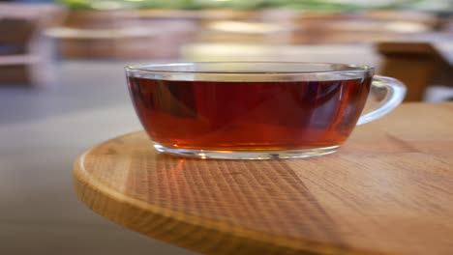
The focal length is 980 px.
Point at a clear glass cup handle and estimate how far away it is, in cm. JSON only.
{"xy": [387, 99], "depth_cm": 47.0}
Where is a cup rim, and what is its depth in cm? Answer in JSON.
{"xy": [265, 72], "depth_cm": 40.6}
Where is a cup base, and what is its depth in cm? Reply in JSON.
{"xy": [247, 153], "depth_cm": 41.4}
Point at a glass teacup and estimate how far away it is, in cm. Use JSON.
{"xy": [256, 106], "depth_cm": 40.5}
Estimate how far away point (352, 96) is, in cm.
42.0
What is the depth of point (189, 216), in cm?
33.2
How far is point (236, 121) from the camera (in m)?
0.409
